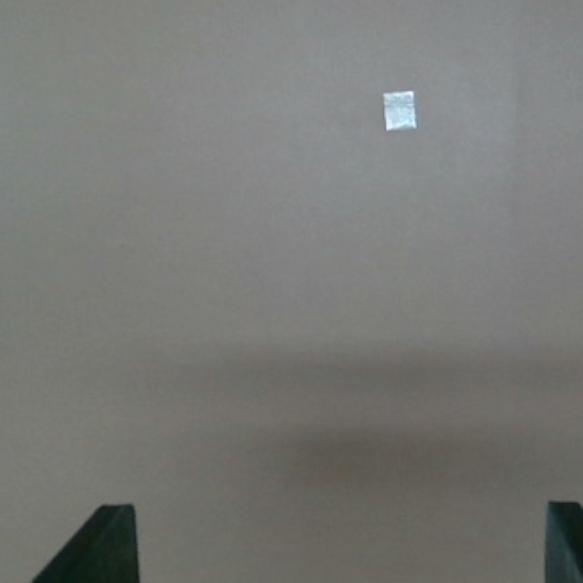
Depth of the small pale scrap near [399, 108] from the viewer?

547 millimetres

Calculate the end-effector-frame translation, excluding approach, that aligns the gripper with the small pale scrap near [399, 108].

21 millimetres to the right, then 145 millimetres up

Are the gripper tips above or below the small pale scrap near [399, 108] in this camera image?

below

